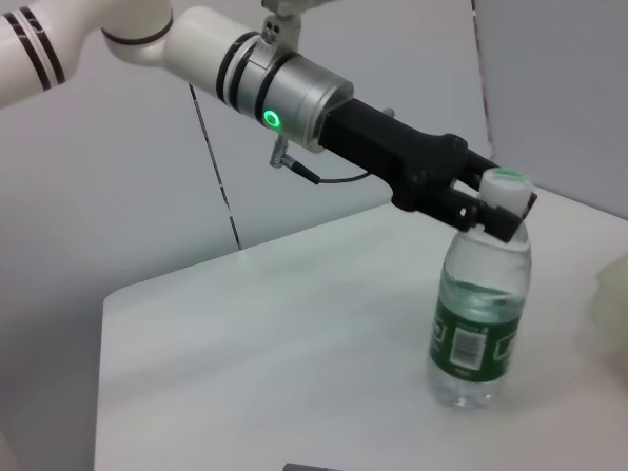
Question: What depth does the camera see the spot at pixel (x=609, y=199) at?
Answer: Seen from the camera, the spot at pixel (x=609, y=199) lies at a depth of 29.0 in.

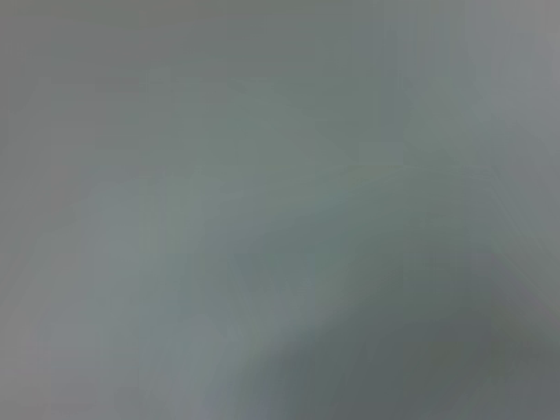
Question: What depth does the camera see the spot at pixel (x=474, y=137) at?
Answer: Seen from the camera, the spot at pixel (x=474, y=137) lies at a depth of 7.3 in.

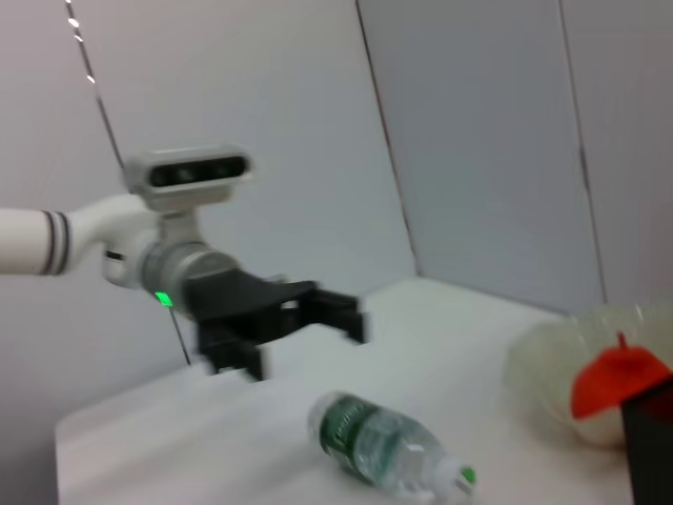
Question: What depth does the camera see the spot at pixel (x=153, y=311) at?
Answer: Seen from the camera, the spot at pixel (x=153, y=311) lies at a depth of 36.5 in.

